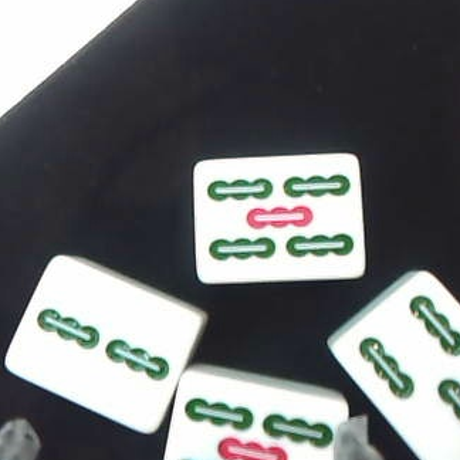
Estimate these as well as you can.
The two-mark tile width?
0.044 m
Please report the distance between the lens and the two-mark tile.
0.167 m
